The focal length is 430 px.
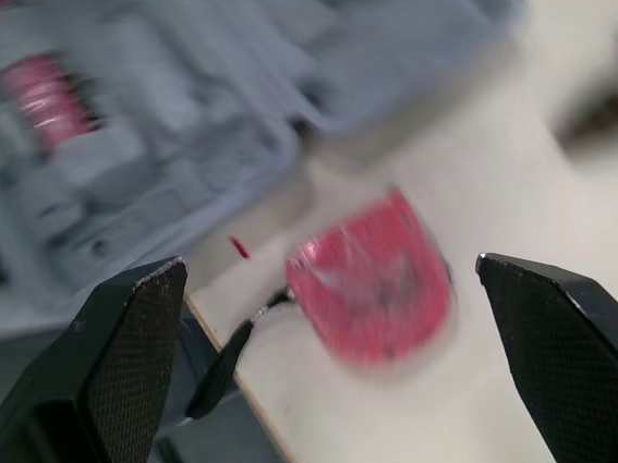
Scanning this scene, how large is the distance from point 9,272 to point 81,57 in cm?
10.5

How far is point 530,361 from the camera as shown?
0.081m

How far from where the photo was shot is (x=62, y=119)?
0.582 feet

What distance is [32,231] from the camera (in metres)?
0.169

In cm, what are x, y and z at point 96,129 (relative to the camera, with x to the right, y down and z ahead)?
(-9.3, -4.5, 18.2)

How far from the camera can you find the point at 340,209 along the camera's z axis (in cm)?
18.1

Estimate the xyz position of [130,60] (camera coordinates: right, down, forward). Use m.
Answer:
(-0.082, -0.078, 0.191)

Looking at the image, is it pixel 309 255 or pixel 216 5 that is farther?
pixel 216 5

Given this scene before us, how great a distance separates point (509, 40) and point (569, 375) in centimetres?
17.9

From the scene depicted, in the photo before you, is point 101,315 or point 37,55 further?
point 37,55

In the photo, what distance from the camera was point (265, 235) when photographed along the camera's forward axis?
0.177 meters

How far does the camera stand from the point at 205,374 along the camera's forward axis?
0.541 feet

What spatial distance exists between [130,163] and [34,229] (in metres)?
0.047

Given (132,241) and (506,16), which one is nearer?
(132,241)

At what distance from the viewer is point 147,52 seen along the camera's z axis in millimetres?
192

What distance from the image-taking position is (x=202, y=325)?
0.554ft

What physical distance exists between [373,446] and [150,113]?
162mm
